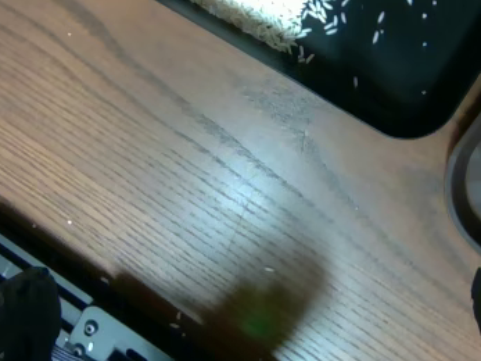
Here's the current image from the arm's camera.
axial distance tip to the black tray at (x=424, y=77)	170 mm.
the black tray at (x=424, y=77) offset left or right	91 mm to the right.
